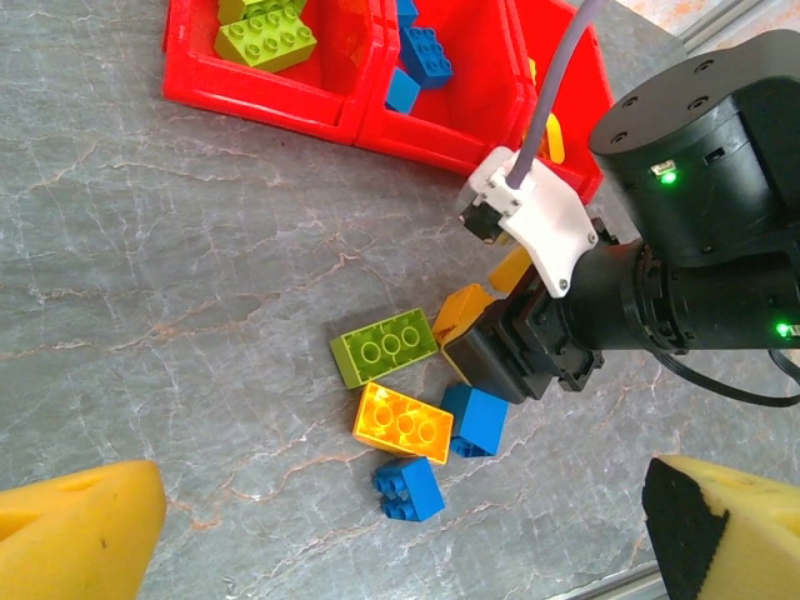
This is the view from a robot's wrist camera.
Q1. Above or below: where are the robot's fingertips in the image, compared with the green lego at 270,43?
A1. below

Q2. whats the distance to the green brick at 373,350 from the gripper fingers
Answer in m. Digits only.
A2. 0.212

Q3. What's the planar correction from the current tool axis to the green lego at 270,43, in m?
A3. left 0.090, then up 0.085

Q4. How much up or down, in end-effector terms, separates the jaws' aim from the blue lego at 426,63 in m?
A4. up 0.073

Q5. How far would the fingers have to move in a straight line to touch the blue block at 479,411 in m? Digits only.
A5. 0.233

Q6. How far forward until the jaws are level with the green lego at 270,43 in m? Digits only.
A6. 0.305

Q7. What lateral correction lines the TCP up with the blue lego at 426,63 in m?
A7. right 0.020

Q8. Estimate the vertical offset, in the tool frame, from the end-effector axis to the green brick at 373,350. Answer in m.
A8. down 0.089

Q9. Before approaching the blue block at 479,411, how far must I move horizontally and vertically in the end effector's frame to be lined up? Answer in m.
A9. right 0.051, then down 0.131

